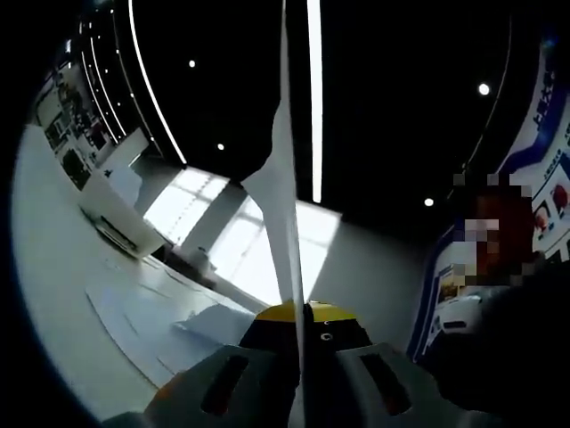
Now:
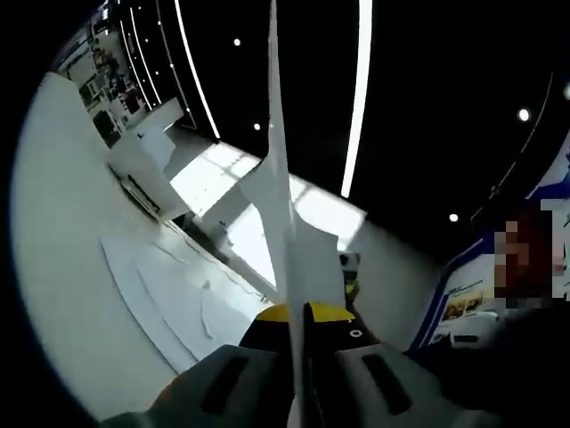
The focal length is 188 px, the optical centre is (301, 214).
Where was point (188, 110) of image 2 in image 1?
[152, 139]
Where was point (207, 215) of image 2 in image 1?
[185, 243]
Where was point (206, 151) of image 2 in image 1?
[175, 178]
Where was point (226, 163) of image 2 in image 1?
[196, 188]
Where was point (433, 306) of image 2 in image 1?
[426, 290]
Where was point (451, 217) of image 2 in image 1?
[426, 202]
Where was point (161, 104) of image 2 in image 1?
[126, 136]
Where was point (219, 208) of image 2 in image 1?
[196, 234]
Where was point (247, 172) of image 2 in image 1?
[218, 194]
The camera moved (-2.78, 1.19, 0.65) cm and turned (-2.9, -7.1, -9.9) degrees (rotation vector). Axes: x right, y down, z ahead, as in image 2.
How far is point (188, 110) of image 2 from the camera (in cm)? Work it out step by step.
In image 1: (152, 139)
Lens distortion: too large to triangulate
Depth by eye: about 392.0 cm
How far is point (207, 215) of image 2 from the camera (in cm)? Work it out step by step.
In image 1: (185, 243)
Lens distortion: too large to triangulate
Depth by eye: about 309.3 cm
